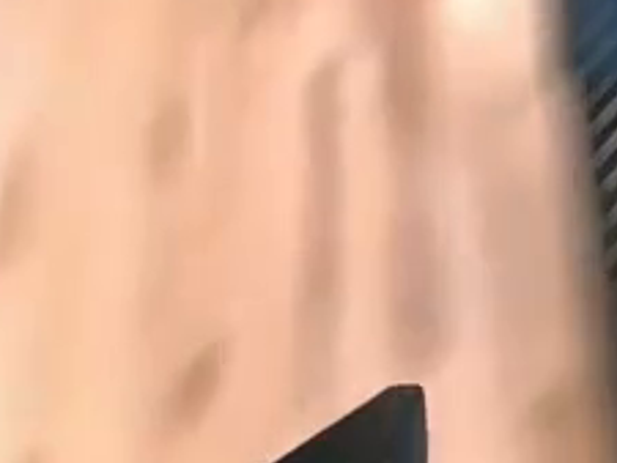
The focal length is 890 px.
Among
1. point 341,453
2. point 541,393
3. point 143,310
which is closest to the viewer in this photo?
point 341,453

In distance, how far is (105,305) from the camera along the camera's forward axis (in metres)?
0.601

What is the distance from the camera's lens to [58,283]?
0.617 meters

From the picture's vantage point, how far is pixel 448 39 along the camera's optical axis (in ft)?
2.051

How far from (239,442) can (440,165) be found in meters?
0.211

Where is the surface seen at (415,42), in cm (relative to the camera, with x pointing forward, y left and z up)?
(63.2, -7.7, 13.3)

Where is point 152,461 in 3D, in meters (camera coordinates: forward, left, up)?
(0.547, 0.085, -0.133)

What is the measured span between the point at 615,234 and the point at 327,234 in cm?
24.4

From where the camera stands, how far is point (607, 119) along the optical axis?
39.2cm

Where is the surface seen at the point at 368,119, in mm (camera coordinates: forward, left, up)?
(613, -43, 76)

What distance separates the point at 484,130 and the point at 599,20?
0.193m

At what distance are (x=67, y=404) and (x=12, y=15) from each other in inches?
12.31

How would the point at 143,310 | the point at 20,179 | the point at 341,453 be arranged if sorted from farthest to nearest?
the point at 20,179, the point at 143,310, the point at 341,453

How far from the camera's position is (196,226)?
2.004 feet

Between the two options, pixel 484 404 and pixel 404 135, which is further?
pixel 404 135

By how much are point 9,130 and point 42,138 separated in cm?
2.6

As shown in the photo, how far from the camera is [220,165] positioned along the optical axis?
627 millimetres

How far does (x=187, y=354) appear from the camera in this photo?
571 mm

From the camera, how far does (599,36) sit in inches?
15.65

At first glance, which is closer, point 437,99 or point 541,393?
point 541,393

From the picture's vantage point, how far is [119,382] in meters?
0.575

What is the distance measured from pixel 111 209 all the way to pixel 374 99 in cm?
18.6
